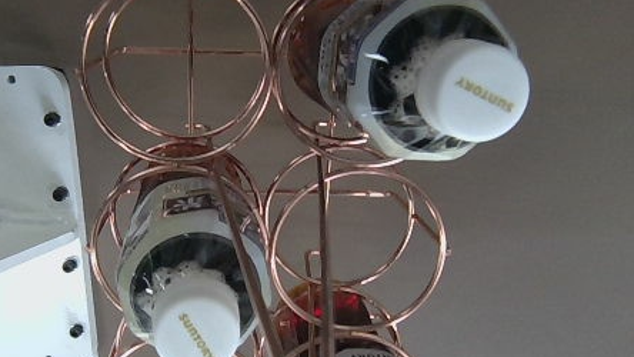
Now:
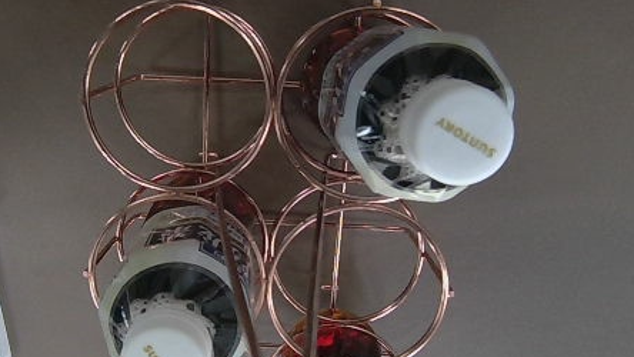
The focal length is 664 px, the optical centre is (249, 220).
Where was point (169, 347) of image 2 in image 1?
moved
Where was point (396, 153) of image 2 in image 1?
moved
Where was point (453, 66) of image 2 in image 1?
moved
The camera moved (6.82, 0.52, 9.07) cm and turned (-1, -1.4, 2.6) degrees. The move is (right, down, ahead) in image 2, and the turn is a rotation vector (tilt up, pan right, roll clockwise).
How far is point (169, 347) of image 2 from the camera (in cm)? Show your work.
Same point in image 1: it moved, so can't triangulate
Depth ≈ 22.6 cm
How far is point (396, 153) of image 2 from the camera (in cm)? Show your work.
Same point in image 1: it moved, so can't triangulate
Depth ≈ 24.0 cm
